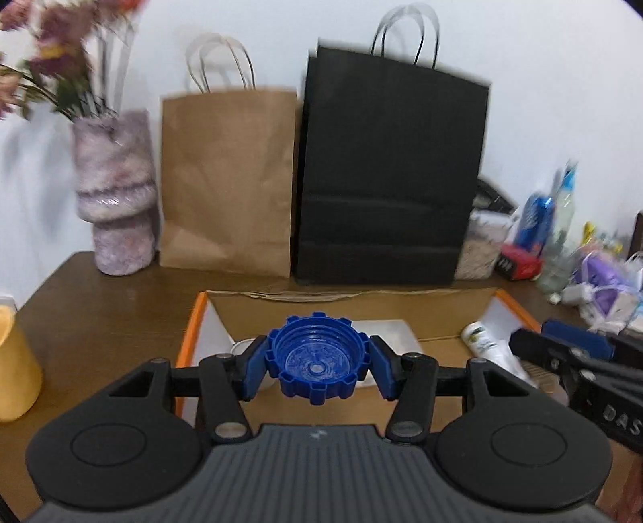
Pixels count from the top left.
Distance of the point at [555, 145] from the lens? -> 19 in.
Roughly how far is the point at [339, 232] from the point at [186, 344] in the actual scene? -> 10 in.
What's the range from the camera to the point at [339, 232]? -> 16 in.
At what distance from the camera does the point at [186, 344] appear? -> 8 in.
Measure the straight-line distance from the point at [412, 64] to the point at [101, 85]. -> 16 in.
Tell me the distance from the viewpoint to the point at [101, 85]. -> 10 in.
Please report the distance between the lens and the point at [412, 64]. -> 12 in.
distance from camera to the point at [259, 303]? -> 11 in.
